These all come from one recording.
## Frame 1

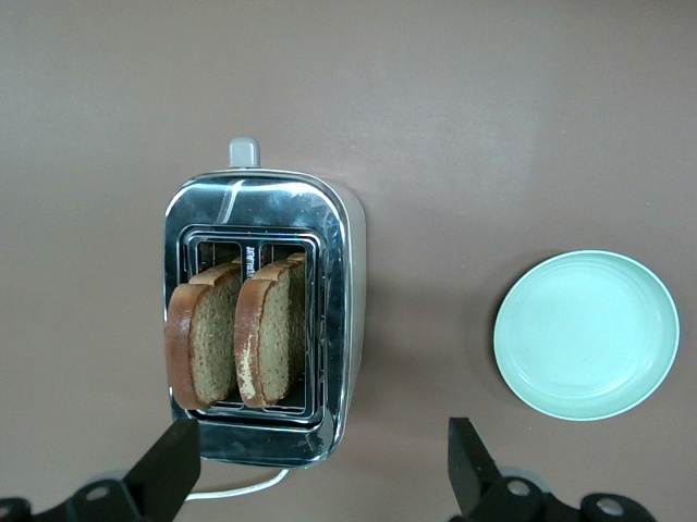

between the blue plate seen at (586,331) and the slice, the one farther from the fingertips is the blue plate.
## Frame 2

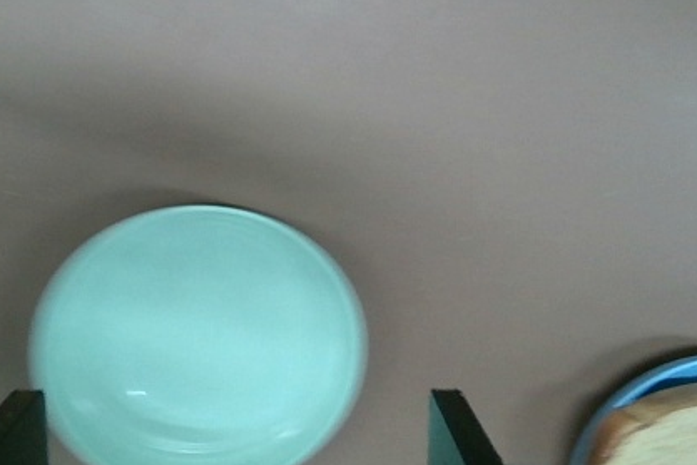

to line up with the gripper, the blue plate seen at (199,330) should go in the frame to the right.
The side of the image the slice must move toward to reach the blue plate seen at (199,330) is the left.
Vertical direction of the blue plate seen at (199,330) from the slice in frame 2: up
